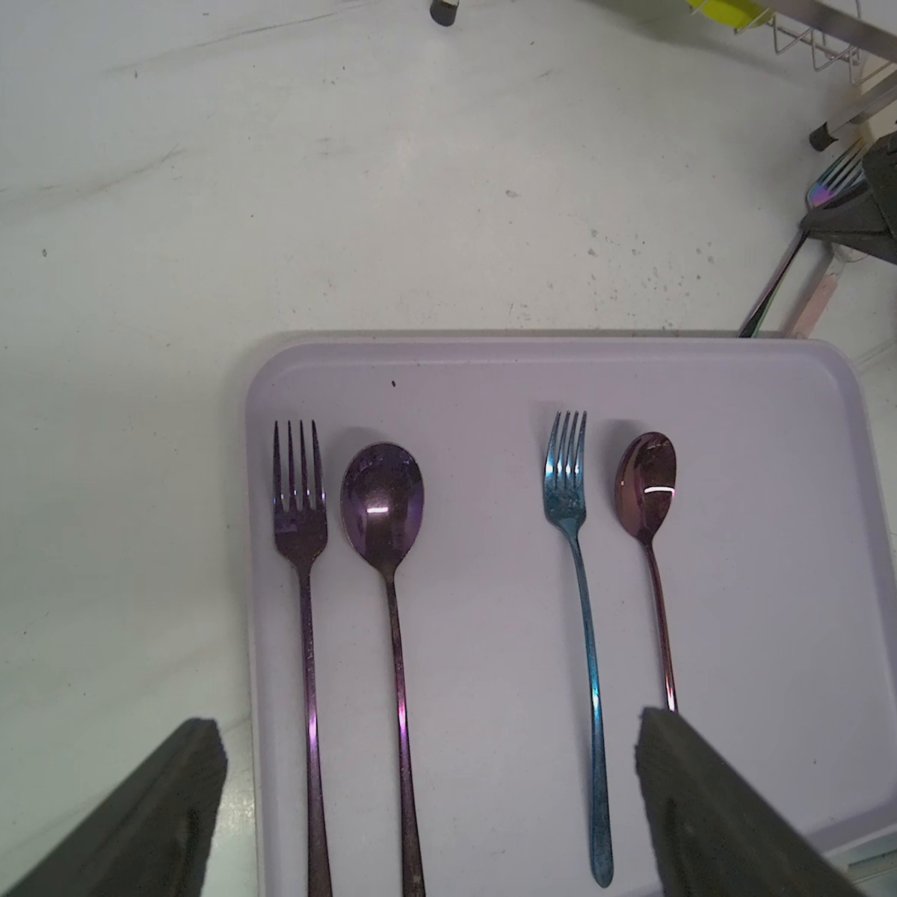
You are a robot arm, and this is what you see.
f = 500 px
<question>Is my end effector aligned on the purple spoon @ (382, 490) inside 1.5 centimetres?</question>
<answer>no</answer>
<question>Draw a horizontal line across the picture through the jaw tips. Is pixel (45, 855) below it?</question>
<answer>Yes.</answer>
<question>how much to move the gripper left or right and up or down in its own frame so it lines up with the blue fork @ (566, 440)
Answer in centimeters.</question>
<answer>You'd move 9.6 centimetres right and 3.5 centimetres down.</answer>
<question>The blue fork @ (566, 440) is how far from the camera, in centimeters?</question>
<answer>Depth: 27.7 centimetres.</answer>
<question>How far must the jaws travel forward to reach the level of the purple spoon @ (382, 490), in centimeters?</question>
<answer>Close to 13.2 centimetres.</answer>
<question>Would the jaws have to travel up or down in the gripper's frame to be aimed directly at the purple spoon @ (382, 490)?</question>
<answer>You'd move down.</answer>
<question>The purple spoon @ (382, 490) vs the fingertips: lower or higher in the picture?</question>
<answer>The purple spoon @ (382, 490) is higher in the picture.</answer>
